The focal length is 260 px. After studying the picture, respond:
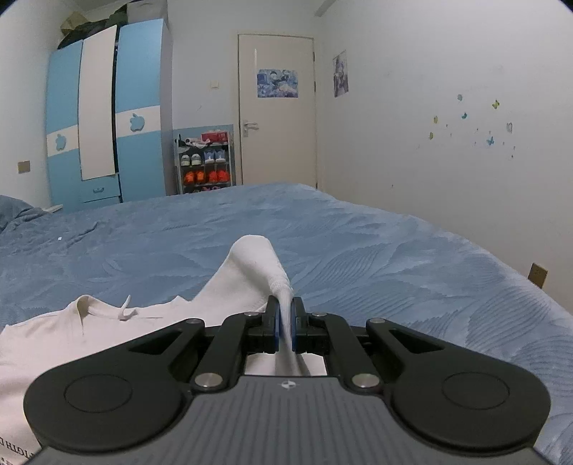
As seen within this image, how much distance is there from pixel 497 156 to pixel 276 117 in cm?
208.4

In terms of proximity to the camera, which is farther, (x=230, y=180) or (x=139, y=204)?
(x=230, y=180)

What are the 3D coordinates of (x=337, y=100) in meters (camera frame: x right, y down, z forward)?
(0.466, -1.294, 2.241)

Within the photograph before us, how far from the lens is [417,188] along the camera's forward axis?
4.803 ft

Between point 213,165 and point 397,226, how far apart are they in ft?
6.820

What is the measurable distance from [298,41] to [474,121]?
2.144 metres

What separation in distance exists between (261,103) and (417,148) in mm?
1632

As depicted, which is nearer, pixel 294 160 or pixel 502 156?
pixel 502 156

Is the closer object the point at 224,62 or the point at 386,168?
the point at 386,168

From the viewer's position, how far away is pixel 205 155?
2249 millimetres

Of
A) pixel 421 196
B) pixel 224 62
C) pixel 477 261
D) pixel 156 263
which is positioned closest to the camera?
pixel 477 261

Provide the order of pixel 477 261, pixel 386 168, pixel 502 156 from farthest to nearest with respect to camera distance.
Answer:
pixel 386 168, pixel 502 156, pixel 477 261

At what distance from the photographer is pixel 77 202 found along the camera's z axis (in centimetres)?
169.1

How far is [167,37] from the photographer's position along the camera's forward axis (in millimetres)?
1663

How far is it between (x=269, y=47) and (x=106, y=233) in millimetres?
2496

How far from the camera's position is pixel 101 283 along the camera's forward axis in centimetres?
40.1

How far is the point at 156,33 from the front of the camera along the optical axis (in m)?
1.459

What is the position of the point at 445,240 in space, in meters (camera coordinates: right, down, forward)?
(0.280, -0.001, 0.424)

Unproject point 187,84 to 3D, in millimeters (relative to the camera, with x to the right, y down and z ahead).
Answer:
(-942, -1473, 2137)

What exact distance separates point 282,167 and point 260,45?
1.330 m

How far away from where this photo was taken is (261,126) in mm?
2473

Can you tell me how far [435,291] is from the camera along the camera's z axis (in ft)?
0.973

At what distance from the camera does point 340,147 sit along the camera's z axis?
230.6cm
